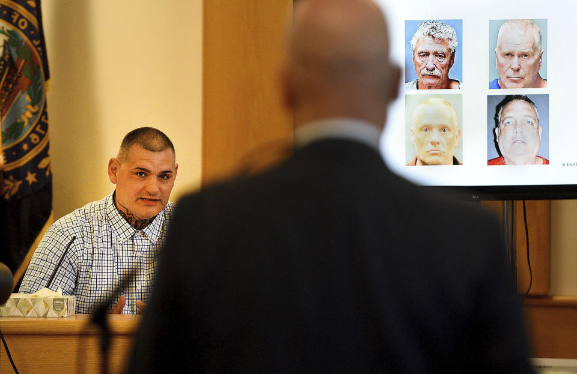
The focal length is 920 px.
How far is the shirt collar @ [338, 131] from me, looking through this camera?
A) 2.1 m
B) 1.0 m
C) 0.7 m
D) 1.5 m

D

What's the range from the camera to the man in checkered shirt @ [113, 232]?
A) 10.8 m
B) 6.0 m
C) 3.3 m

C

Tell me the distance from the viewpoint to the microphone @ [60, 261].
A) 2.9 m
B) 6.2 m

A

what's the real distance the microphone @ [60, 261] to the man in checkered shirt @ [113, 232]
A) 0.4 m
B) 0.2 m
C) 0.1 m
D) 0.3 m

A

